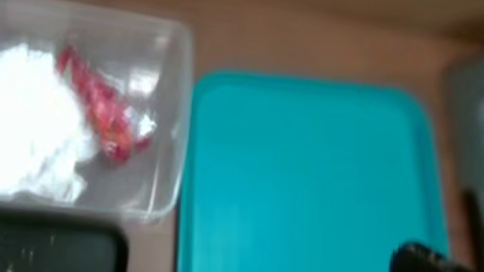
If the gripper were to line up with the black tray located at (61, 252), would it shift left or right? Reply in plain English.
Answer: My answer: left.
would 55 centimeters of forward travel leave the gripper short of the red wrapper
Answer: no
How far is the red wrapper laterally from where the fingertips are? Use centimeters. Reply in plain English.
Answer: Best guess: 6.5 centimeters to the left.
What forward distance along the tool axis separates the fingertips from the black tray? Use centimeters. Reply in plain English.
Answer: 25.7 centimeters from the fingertips.
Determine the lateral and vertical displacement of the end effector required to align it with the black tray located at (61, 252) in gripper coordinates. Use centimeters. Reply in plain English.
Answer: The gripper should go 12.1 centimeters to the left and 25.5 centimeters down.
